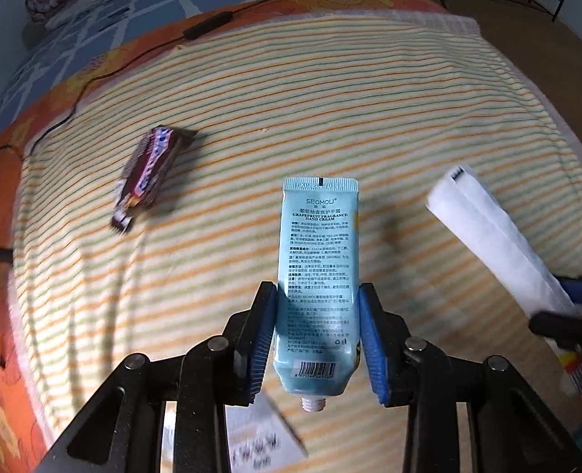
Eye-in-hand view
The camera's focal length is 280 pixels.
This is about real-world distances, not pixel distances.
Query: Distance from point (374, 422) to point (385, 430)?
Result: 9 mm
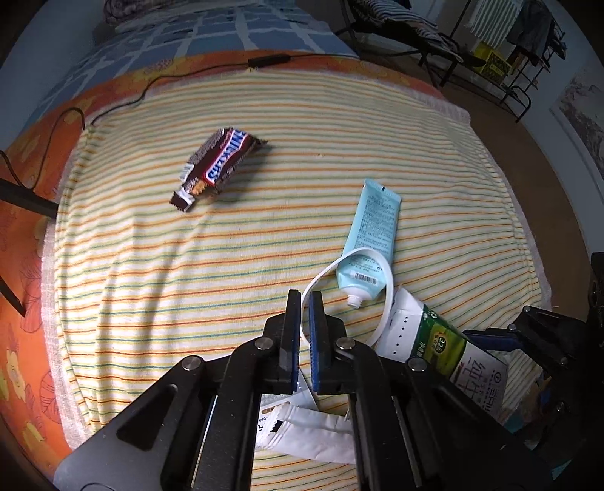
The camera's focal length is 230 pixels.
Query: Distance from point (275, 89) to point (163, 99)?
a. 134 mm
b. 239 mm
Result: a
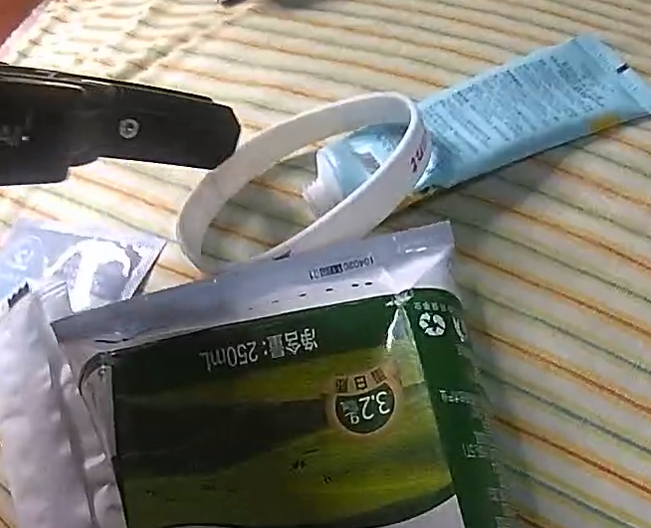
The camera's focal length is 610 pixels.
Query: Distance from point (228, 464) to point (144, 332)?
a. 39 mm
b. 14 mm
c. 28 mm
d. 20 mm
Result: a
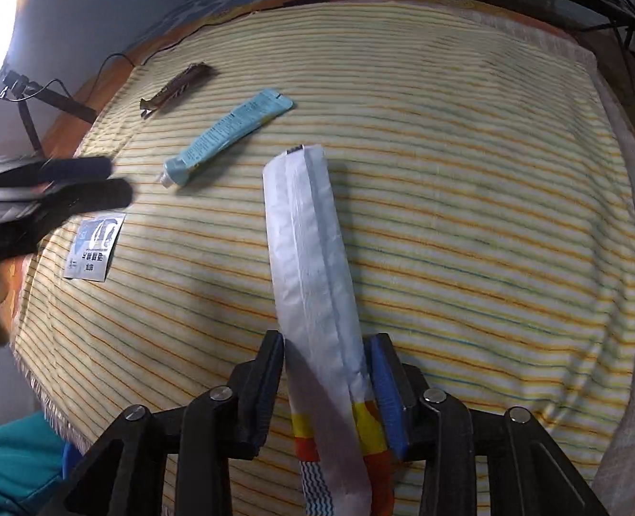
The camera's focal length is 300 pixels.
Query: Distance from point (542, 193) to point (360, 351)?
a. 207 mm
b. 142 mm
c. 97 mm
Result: b
